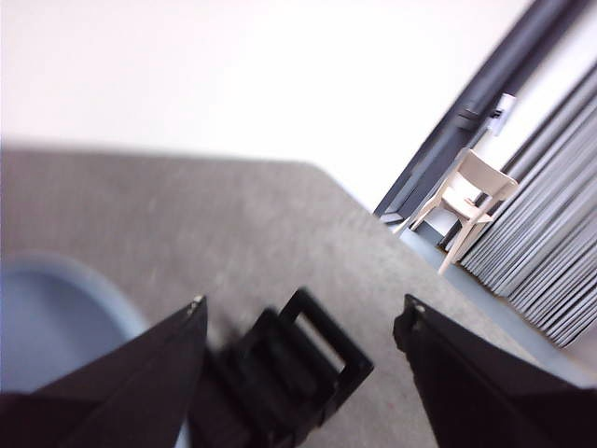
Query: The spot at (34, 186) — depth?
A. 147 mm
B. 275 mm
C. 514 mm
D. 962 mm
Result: C.
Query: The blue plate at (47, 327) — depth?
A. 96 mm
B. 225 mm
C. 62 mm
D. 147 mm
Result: B.
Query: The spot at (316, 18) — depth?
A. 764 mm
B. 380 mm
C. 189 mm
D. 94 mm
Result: A.
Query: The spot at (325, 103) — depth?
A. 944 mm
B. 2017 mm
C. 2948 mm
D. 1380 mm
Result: A.
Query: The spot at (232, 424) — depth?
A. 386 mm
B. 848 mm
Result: A.
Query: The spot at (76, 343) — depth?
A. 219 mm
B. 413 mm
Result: A.
